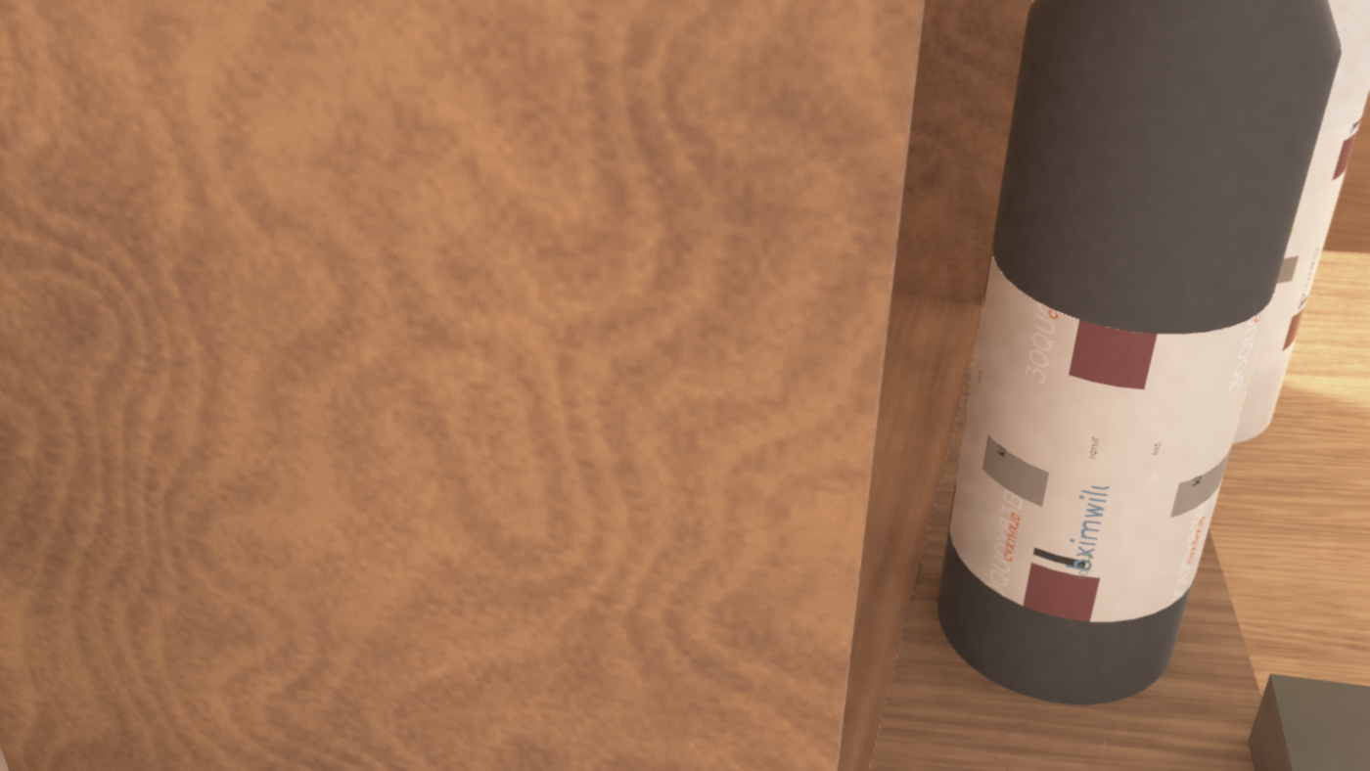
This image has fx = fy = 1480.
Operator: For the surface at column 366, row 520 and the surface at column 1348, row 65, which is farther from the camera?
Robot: surface at column 1348, row 65
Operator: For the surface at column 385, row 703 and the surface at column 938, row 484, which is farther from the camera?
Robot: surface at column 938, row 484
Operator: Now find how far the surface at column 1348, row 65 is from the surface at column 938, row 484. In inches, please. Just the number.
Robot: 8.9
